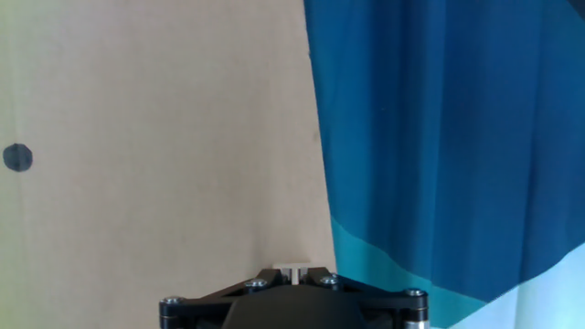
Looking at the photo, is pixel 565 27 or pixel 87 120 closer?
pixel 87 120

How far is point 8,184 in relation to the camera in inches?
12.43

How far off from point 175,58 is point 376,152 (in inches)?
6.92

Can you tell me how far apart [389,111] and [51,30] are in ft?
0.90

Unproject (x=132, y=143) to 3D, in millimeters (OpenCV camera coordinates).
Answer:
(-127, -21, 322)

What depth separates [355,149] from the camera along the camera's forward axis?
1.096 feet

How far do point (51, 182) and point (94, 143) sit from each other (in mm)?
44

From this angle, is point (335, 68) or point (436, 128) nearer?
point (436, 128)

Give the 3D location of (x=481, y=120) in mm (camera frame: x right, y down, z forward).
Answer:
(152, -41, 341)

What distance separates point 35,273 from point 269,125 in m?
0.21

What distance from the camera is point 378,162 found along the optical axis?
333mm

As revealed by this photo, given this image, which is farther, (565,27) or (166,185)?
(565,27)

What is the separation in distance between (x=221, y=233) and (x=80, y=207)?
4.28 inches

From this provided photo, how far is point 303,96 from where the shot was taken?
331 mm

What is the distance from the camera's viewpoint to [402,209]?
0.32 meters

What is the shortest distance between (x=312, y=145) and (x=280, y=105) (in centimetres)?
4.1

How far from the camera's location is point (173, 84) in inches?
12.83

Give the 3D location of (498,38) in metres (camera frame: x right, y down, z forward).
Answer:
(0.168, -0.109, 0.344)

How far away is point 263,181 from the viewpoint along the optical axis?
32.6 centimetres

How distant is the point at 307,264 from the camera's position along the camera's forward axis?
32.4cm

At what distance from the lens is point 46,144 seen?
0.32m
